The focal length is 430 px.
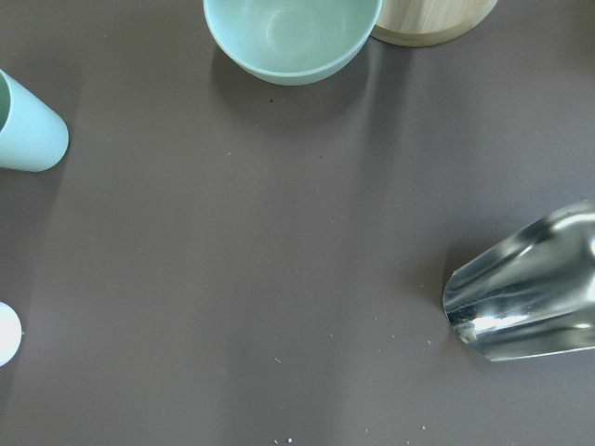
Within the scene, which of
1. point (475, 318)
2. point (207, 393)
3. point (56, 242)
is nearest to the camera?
point (475, 318)

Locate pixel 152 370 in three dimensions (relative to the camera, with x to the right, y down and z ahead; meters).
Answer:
(-0.120, 0.121, 0.351)

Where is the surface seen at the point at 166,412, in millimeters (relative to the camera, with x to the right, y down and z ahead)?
(-106, 153, 345)

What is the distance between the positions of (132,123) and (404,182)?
0.242 m

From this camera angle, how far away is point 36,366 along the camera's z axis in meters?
0.361

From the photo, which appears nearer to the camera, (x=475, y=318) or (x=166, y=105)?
(x=475, y=318)

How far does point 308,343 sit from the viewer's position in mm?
341

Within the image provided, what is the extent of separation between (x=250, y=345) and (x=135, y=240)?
0.132 metres

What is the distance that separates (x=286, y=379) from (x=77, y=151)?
0.879 ft

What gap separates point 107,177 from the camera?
376 millimetres

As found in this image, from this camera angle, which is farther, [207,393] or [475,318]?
[207,393]

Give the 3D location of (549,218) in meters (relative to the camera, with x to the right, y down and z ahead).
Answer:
(0.182, -0.002, 0.312)

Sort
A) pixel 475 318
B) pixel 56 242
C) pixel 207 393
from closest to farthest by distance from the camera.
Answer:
pixel 475 318
pixel 207 393
pixel 56 242

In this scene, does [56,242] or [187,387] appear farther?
[56,242]

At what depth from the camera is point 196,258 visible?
0.359 metres

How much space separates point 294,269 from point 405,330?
99mm

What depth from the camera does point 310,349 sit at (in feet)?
1.117

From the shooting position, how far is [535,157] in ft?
1.125

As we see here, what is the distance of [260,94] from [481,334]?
0.863 feet

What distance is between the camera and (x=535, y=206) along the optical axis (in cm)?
33.8

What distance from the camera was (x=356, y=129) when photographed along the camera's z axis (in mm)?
360

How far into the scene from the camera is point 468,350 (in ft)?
1.082

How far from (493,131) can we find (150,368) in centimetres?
34.0
